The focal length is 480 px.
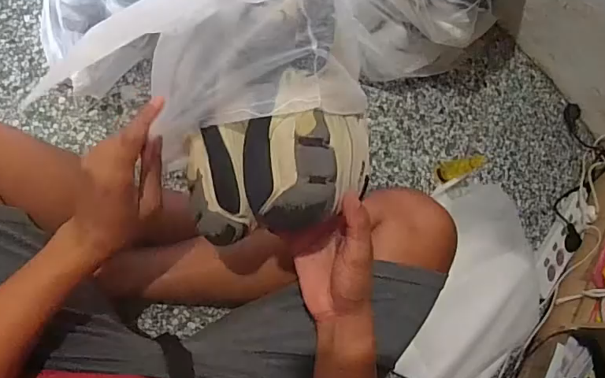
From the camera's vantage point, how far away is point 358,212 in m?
0.404

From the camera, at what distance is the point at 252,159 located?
0.399 m

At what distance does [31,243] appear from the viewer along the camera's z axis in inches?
17.66

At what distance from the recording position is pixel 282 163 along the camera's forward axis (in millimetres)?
385

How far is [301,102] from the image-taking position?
379 millimetres

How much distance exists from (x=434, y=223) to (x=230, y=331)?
276mm

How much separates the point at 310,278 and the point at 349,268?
0.057m

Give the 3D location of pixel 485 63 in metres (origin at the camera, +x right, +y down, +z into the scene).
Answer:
(0.402, -0.255, 0.952)

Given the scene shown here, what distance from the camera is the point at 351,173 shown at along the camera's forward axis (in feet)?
1.311

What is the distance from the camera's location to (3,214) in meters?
0.432

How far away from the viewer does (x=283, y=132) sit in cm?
38.6

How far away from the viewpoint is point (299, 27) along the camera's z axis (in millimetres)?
384

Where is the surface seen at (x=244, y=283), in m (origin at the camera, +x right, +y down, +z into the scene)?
(-0.070, 0.117, 0.590)

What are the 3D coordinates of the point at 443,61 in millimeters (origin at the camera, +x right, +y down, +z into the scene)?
(281, -235, 878)
